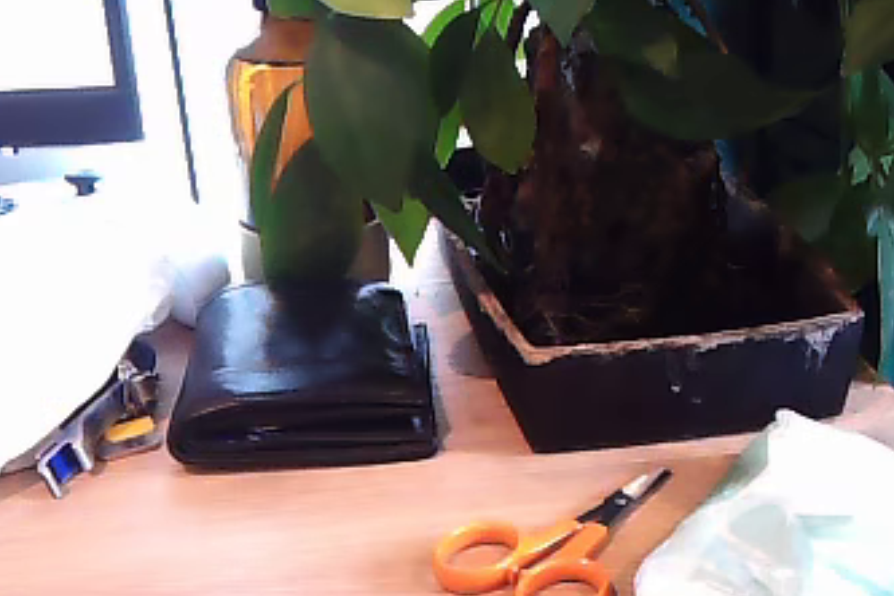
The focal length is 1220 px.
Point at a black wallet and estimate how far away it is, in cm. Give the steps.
Location: (304, 374)
Endpoints: (186, 377), (428, 377)
Apparent span = 428 - 186 = 242 px
Actual span ~ 8.8 cm
Distance = focal length * actual span / apparent span = 1220 * 8.8 / 242 = 44.4 cm
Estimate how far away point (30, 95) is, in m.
0.393
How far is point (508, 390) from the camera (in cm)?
45.4
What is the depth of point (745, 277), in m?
0.479
